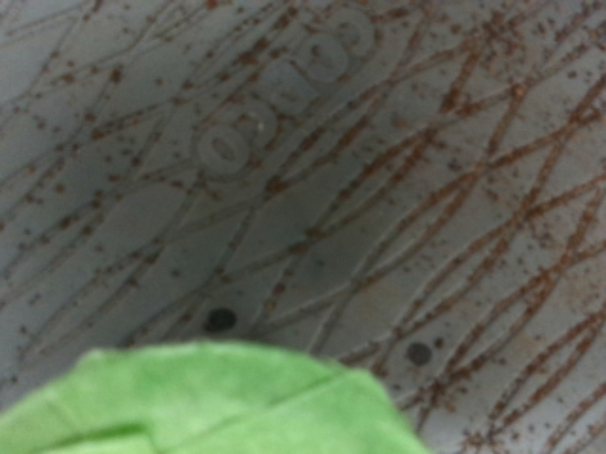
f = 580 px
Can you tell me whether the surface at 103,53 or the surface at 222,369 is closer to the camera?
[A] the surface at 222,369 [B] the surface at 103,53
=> A
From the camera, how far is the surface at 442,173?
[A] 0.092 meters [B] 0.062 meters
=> A
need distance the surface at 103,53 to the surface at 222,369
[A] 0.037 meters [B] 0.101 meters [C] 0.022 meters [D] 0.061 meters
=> D
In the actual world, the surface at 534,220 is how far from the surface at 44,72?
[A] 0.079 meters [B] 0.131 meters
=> A
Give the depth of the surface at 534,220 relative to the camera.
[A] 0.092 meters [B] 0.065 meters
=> A
